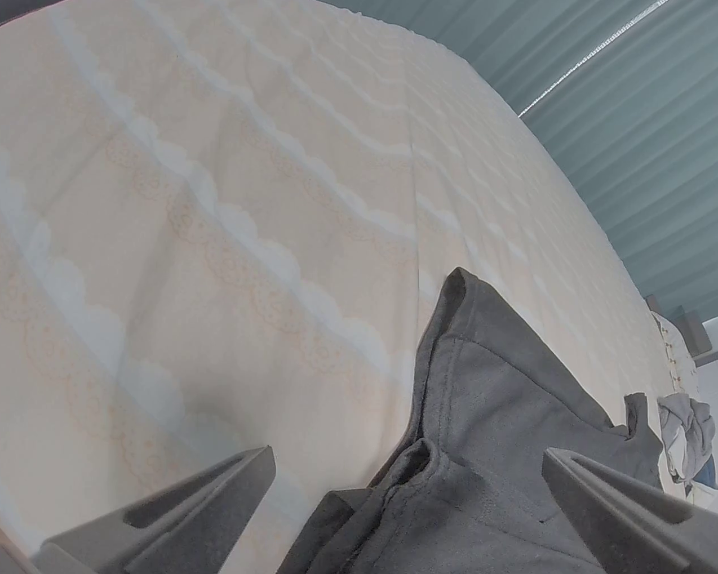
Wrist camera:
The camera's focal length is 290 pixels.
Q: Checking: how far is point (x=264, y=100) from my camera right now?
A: roughly 199 millimetres
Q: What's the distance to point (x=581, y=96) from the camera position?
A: roughly 999 millimetres
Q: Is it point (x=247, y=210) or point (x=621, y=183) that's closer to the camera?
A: point (x=247, y=210)
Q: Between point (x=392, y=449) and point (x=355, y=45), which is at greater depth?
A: point (x=355, y=45)
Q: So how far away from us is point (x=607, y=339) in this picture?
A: roughly 380 millimetres
